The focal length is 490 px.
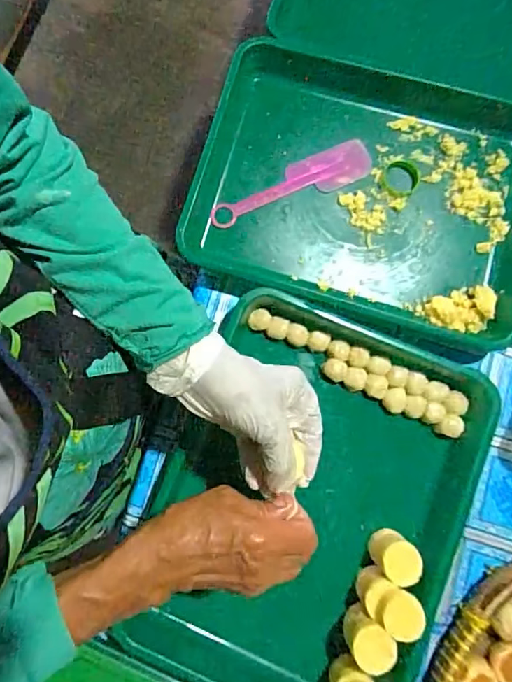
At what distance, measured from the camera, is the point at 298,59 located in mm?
532

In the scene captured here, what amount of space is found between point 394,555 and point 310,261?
0.967ft

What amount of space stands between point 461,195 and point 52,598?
53.4 centimetres

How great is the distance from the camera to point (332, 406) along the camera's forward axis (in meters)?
0.534

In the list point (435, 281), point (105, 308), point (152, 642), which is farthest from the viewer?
point (435, 281)

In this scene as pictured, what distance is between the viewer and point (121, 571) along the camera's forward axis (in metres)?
0.353

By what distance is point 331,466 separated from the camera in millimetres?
533

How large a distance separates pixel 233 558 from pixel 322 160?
1.339ft

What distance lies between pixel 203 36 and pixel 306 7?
727mm

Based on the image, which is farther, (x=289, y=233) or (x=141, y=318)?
(x=289, y=233)

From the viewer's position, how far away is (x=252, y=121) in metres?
0.546

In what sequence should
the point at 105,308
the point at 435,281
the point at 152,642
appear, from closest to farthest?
1. the point at 105,308
2. the point at 152,642
3. the point at 435,281

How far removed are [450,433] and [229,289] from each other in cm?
26.7

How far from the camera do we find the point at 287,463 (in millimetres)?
386

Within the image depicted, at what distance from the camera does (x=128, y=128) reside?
4.460ft

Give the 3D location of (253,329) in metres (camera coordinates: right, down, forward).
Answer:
(-0.005, -0.016, 0.526)

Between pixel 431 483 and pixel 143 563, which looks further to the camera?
pixel 431 483

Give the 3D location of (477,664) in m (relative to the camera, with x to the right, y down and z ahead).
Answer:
(0.198, 0.289, 0.505)

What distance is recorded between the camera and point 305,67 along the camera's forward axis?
536mm

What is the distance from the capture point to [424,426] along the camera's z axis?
20.81 inches

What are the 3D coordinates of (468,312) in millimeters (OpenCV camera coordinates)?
(220, -34, 532)

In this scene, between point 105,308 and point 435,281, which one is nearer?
point 105,308

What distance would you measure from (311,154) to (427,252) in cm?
16.9
